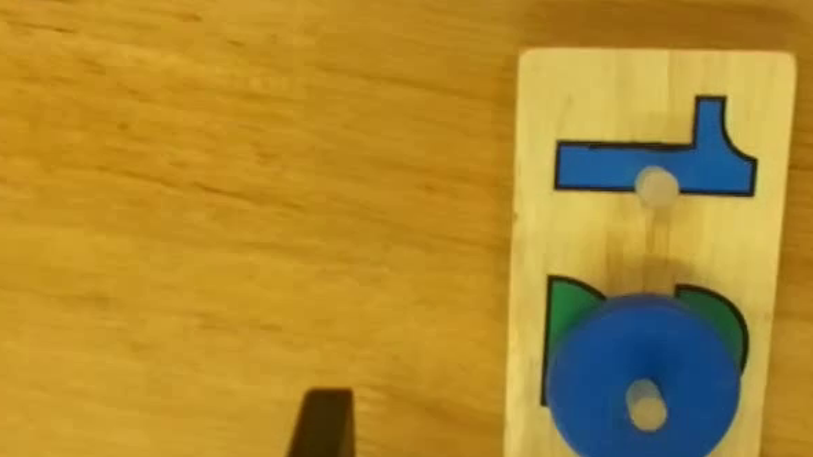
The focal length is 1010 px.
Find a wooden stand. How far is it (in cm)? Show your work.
Location: (627, 113)
Edge pixels: (508, 348), (768, 359)
Span in the image = √((768 − 508)² + (359 − 348)²) = 260 px
Actual span ≈ 5.4 cm
Distance = focal length × actual span ÷ span in the image = 1010 × 5.4 ÷ 260 = 21.0 cm
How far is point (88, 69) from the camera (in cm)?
21.2
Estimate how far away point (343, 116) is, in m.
0.210
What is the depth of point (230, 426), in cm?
22.9
